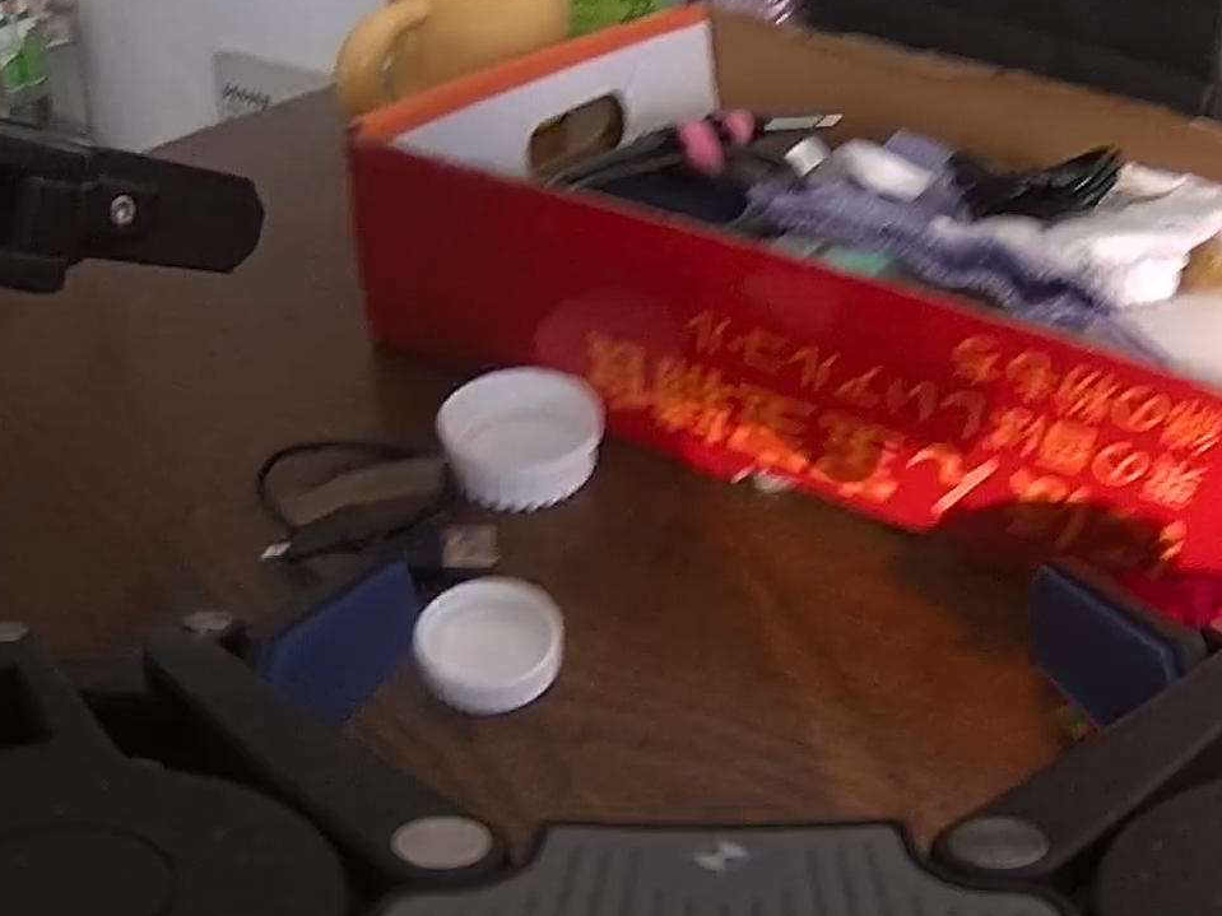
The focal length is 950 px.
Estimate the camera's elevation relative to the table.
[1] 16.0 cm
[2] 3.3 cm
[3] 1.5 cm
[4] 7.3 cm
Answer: [1]
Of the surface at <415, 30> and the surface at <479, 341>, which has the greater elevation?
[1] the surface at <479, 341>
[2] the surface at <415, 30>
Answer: [2]
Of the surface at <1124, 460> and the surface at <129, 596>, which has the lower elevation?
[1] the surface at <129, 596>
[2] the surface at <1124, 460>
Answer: [1]
